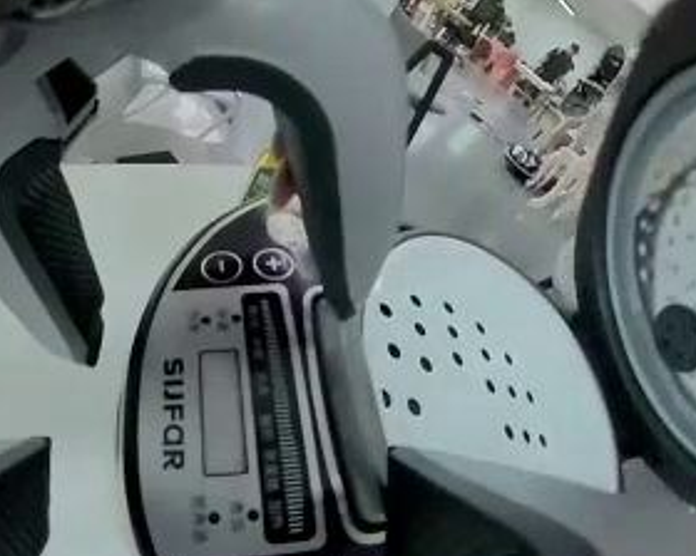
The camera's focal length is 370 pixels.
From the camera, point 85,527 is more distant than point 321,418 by 8 cm.
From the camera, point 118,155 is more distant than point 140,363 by 69 cm.
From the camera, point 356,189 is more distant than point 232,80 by 3 cm.
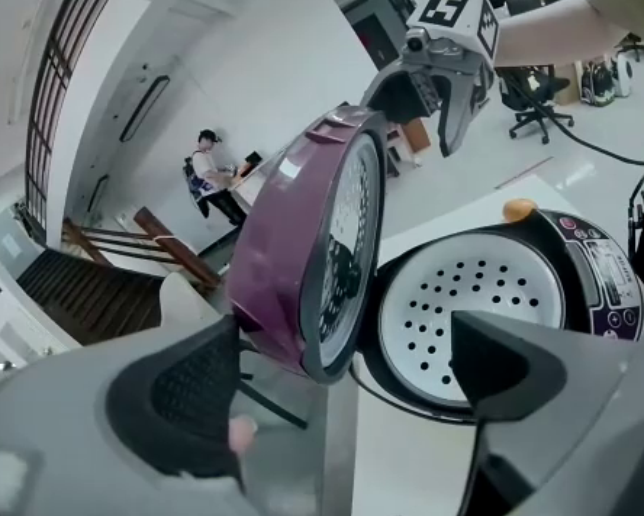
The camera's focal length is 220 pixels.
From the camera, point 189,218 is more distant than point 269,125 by 104 cm.
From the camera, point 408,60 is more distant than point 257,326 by 9 cm.
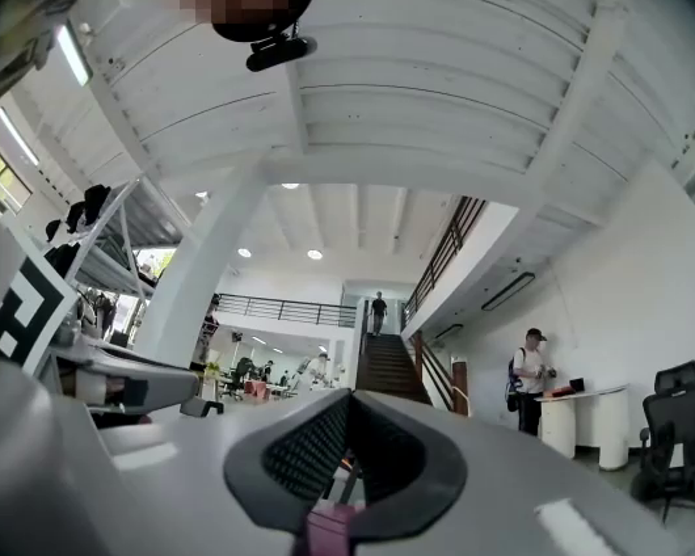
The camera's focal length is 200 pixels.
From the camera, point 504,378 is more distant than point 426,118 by 129 cm.
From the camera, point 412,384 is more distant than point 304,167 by 196 cm.
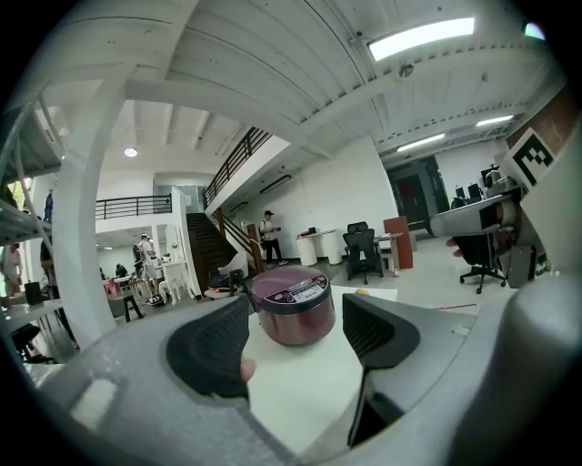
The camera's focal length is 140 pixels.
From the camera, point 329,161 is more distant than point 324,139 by 52 cm.
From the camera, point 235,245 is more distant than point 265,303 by 384 cm.
